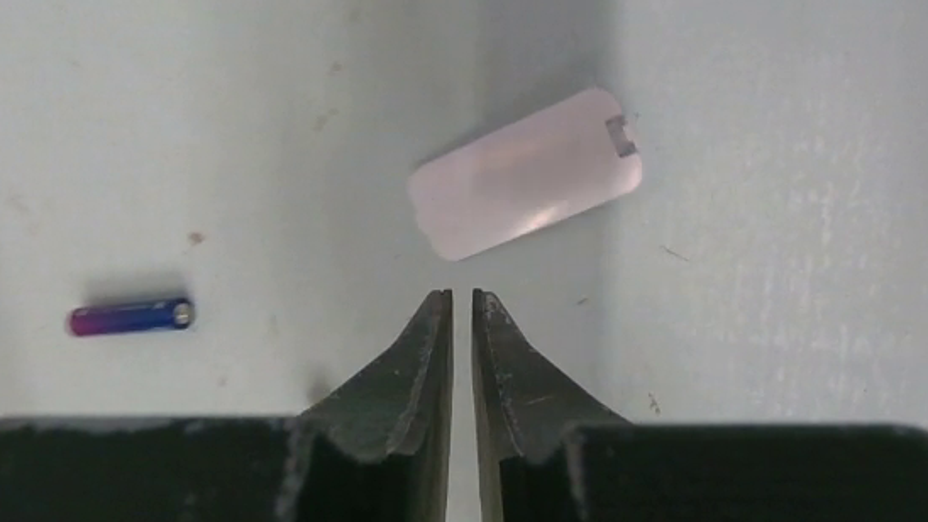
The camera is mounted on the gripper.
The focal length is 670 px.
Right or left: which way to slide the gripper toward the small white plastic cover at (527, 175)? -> right
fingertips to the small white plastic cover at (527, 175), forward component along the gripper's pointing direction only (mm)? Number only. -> 42
